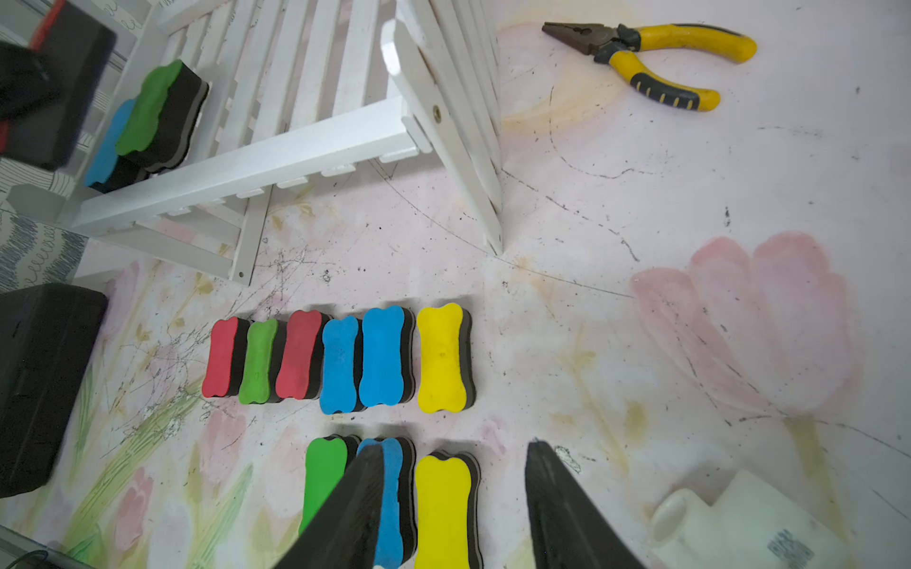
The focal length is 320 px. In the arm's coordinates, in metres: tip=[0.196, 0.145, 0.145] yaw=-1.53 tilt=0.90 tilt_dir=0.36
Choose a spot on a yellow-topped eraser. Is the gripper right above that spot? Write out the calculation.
Yellow-topped eraser: at (444, 325)
Spot straight below the gripper: (527, 436)
Error right in the image: about -0.050 m
Error up in the image: about 0.069 m
Image right, in the arm's axes = (cos(yaw), sin(yaw)) = (cos(-1.53), sin(-1.53)) = (0.041, -0.999)
Image up, in the arm's axes = (-sin(yaw), cos(yaw)) = (0.999, 0.041)
Move = error right * image right + error up * image up = -0.050 * (0.041, -0.999) + 0.069 * (0.999, 0.041) = (0.067, 0.053) m
New position = tip + move = (0.196, 0.145) + (0.067, 0.053) = (0.263, 0.198) m
Distance to move = sqrt(0.067^2 + 0.053^2) = 0.085 m
Lined up (within 0.02 m)? 0.085 >= 0.02, so no
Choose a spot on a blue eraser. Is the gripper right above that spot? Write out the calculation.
Blue eraser: at (387, 382)
Spot straight below the gripper: (527, 436)
Error right in the image: about -0.097 m
Error up in the image: about 0.033 m
Image right, in the arm's axes = (cos(yaw), sin(yaw)) = (cos(-1.53), sin(-1.53)) = (0.041, -0.999)
Image up, in the arm's axes = (-sin(yaw), cos(yaw)) = (0.999, 0.041)
Move = error right * image right + error up * image up = -0.097 * (0.041, -0.999) + 0.033 * (0.999, 0.041) = (0.029, 0.098) m
New position = tip + move = (0.196, 0.145) + (0.029, 0.098) = (0.225, 0.243) m
Distance to move = sqrt(0.029^2 + 0.098^2) = 0.102 m
Lined up (within 0.02 m)? 0.102 >= 0.02, so no
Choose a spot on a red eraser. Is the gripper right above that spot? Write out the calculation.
Red eraser: at (299, 382)
Spot straight below the gripper: (527, 436)
Error right in the image: about -0.184 m
Error up in the image: about 0.035 m
Image right, in the arm's axes = (cos(yaw), sin(yaw)) = (cos(-1.53), sin(-1.53)) = (0.041, -0.999)
Image up, in the arm's axes = (-sin(yaw), cos(yaw)) = (0.999, 0.041)
Move = error right * image right + error up * image up = -0.184 * (0.041, -0.999) + 0.035 * (0.999, 0.041) = (0.027, 0.185) m
New position = tip + move = (0.196, 0.145) + (0.027, 0.185) = (0.223, 0.330) m
Distance to move = sqrt(0.027^2 + 0.185^2) = 0.187 m
Lined up (within 0.02 m)? 0.187 >= 0.02, so no
